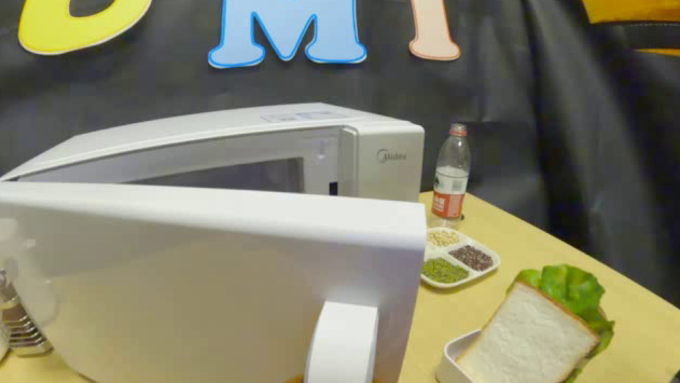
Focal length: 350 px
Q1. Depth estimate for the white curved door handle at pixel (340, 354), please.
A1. 106 mm

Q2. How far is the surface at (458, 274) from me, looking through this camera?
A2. 505 mm

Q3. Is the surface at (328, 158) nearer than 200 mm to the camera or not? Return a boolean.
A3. false

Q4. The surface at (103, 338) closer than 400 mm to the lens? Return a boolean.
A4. true

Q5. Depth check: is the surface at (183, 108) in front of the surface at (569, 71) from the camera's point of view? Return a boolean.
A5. true

